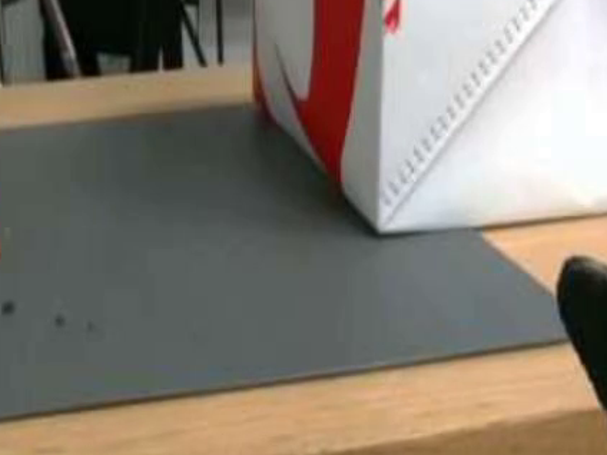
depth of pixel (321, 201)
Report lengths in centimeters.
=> Estimated at 35.7 centimeters.
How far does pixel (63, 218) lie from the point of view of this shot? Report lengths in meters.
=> About 0.352 meters.
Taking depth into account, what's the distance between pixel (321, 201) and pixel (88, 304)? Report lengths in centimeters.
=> approx 13.6 centimeters
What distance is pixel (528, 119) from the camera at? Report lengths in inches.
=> Maybe 12.3 inches.
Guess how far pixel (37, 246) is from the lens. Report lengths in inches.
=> Maybe 12.4 inches.
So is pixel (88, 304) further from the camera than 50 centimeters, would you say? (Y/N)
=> N.
